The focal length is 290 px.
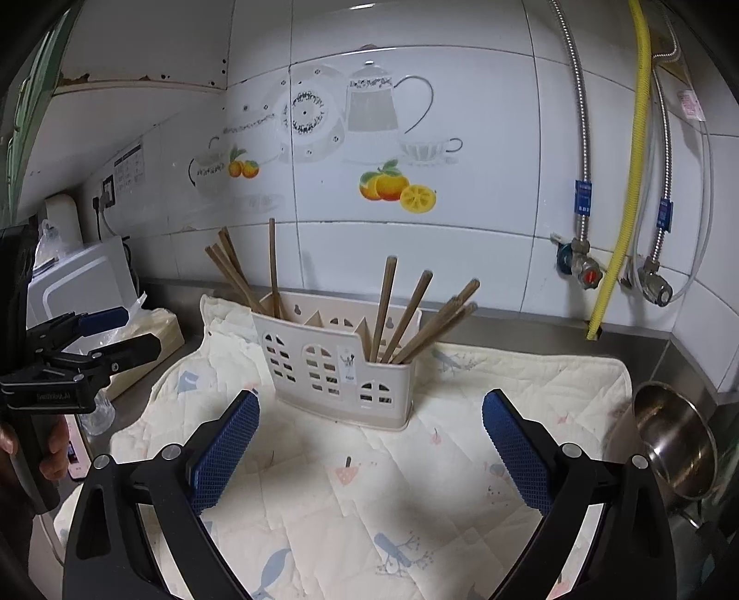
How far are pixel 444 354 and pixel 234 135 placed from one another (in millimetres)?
469

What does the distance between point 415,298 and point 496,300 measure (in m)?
0.215

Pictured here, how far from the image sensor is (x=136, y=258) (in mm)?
557

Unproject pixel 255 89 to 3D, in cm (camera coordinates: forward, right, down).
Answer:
(30.6, -17.3, -34.2)

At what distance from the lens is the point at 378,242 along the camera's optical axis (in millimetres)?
380

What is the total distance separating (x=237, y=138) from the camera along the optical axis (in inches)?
13.89

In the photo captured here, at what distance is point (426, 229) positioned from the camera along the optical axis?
353 mm

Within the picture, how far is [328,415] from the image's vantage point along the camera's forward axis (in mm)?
352

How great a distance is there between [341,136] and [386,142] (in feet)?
0.203

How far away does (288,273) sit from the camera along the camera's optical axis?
444mm

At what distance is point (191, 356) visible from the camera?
1.460 feet

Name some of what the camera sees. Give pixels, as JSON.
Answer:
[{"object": "white appliance", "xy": [79, 285]}, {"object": "steel pot", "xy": [669, 443]}]

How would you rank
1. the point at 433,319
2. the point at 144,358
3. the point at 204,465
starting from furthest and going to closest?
the point at 433,319 > the point at 144,358 > the point at 204,465

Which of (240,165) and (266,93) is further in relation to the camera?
(240,165)

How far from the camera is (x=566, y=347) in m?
0.337

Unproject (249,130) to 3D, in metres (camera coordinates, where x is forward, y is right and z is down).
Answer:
(0.342, -0.184, -0.283)

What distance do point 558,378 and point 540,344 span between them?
62 mm

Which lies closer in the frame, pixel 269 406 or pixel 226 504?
pixel 226 504
